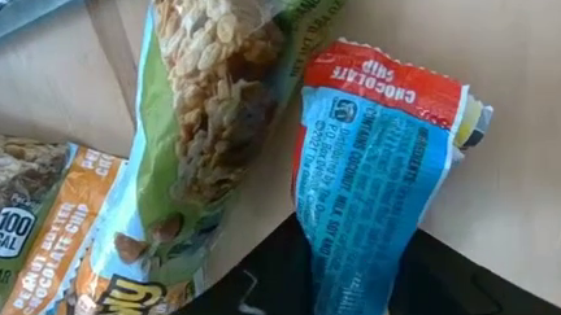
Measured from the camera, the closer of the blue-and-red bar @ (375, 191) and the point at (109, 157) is the blue-and-red bar @ (375, 191).
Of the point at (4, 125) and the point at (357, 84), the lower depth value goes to the point at (357, 84).
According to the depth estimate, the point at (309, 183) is 8 centimetres from the camera.
